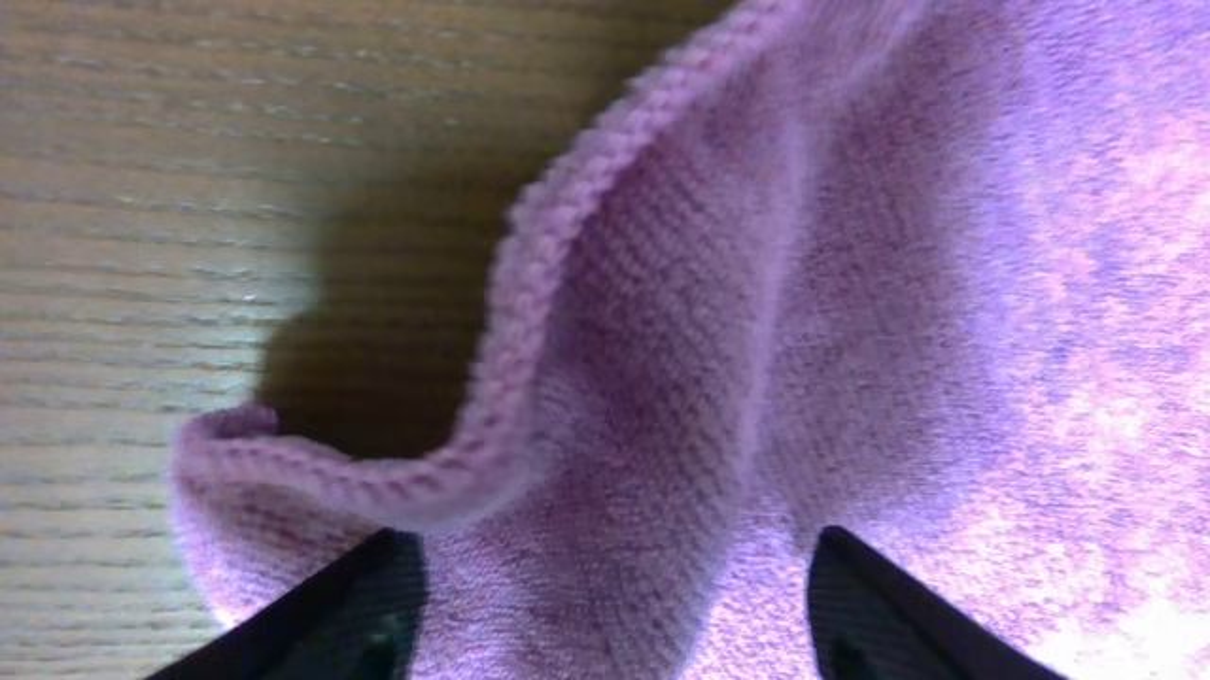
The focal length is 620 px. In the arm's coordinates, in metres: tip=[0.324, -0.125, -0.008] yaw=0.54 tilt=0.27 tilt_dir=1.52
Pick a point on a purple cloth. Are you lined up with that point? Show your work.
Purple cloth: at (851, 293)
Spot straight below the gripper: (604, 557)
Offset right in the picture ≈ 0.035 m
Offset up in the picture ≈ 0.042 m
Picture right, in the arm's axes = (cos(yaw), sin(yaw)) = (cos(0.54), sin(0.54)) = (0.858, 0.514)
Picture up, in the arm's axes = (-sin(yaw), cos(yaw)) = (-0.514, 0.858)
Move = offset right × picture right + offset up × picture up = 0.035 × (0.858, 0.514) + 0.042 × (-0.514, 0.858) = (0.008, 0.054) m
New position = tip + move = (0.324, -0.125) + (0.008, 0.054) = (0.332, -0.071) m
Length of the move = √(0.008² + 0.054²) = 0.055 m
Lined up (within 0.02 m)? 0.055 ≥ 0.02, so no
